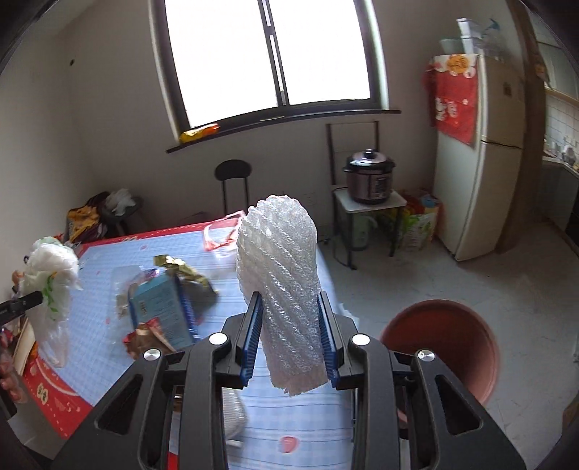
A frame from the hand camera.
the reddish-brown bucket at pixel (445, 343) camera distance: 36.4 centimeters
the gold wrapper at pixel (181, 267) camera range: 39.1 centimeters
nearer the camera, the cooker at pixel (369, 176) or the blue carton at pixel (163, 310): the blue carton
